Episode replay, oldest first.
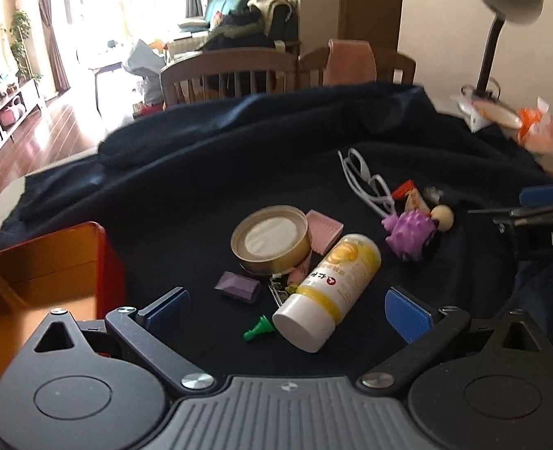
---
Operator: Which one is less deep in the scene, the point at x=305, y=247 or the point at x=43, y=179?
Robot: The point at x=305, y=247
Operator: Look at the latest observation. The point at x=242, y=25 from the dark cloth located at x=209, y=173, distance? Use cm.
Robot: About 178.1 cm
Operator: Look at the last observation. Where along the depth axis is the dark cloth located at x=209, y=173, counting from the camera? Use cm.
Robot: About 37.0 cm
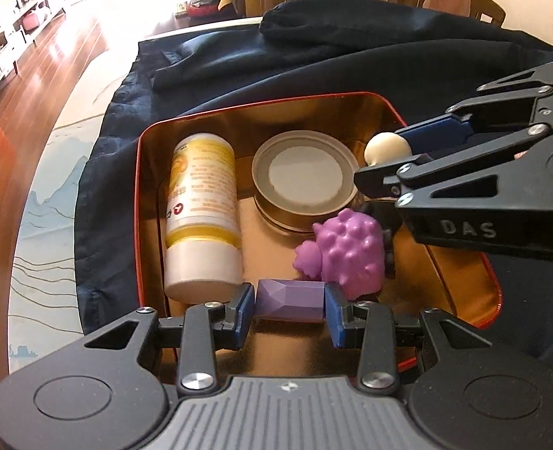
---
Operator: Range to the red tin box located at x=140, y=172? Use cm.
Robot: About 17.3 cm
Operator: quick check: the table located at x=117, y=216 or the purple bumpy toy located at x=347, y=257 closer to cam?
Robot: The purple bumpy toy
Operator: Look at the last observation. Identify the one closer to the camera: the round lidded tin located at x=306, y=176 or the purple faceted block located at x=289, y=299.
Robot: The purple faceted block
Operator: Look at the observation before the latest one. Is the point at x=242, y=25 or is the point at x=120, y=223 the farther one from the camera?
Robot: The point at x=242, y=25
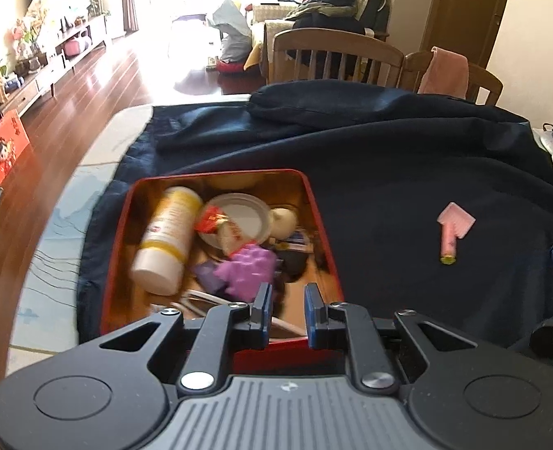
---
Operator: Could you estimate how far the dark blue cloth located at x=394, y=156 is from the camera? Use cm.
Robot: About 41.9 cm
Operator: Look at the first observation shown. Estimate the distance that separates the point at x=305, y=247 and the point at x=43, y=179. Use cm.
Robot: About 46.3 cm
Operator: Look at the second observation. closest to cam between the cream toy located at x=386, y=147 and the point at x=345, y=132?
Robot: The cream toy located at x=386, y=147
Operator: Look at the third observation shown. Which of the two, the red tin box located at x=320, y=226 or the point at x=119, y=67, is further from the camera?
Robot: The point at x=119, y=67
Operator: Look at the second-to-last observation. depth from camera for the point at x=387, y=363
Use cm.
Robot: About 6.6 cm
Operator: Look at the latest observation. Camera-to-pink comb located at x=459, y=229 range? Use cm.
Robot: About 35.2 cm
